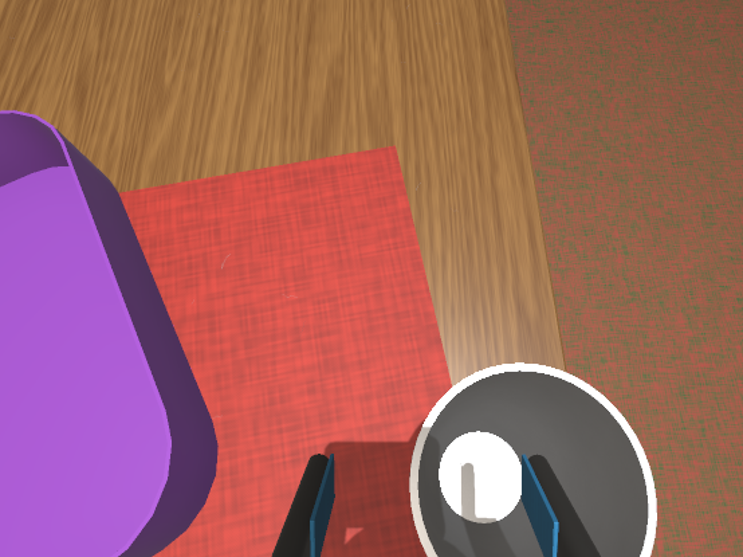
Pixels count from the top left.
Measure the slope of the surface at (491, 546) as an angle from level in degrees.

78

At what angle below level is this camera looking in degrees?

69

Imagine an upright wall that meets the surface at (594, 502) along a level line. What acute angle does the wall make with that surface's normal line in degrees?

86

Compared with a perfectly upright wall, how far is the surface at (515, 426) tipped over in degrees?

13

